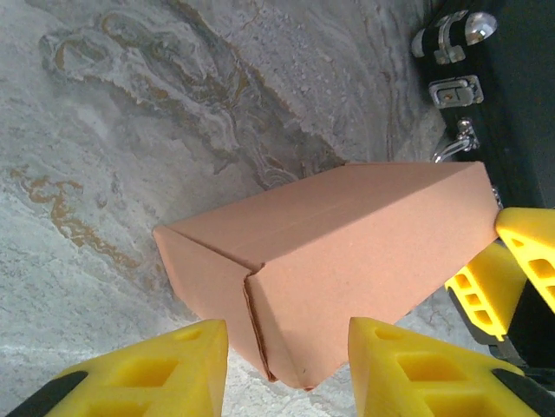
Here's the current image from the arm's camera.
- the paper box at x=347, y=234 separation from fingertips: 4.6 centimetres
